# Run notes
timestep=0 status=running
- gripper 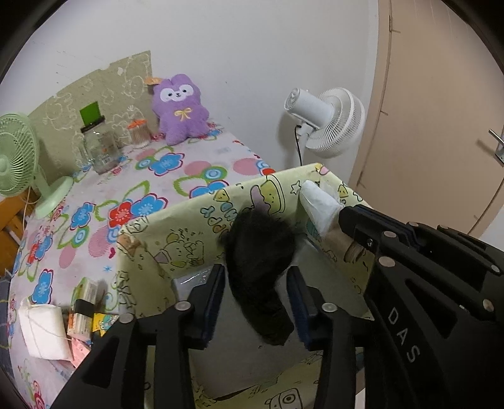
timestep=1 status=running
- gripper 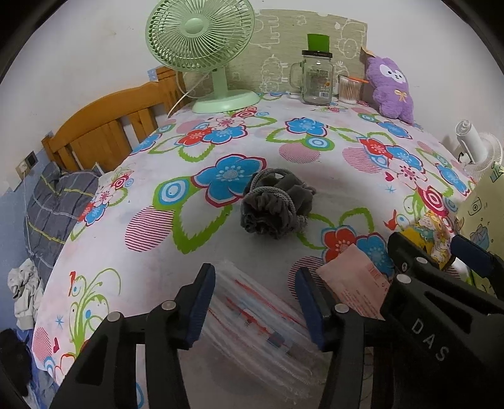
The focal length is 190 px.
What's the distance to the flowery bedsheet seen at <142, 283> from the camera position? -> 0.131 m.
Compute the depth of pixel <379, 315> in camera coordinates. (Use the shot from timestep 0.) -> 0.052 m.
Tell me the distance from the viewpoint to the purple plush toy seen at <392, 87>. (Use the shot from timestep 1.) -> 0.312 m.
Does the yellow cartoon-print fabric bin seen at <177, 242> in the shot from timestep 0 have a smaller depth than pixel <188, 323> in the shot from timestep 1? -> No.
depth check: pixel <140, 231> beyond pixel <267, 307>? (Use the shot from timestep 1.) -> Yes.
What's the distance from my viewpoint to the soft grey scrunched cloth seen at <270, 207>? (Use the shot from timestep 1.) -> 0.127 m.
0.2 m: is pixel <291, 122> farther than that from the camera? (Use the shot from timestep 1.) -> Yes.
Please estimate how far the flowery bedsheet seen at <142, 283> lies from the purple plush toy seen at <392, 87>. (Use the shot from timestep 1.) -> 0.623 m.
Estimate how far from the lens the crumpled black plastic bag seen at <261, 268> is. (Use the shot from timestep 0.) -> 0.091 m.
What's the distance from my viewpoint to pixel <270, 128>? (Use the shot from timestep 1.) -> 0.292 m.
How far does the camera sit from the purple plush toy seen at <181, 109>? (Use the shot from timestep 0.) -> 0.403 m.
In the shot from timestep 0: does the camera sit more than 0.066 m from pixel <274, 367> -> Yes.
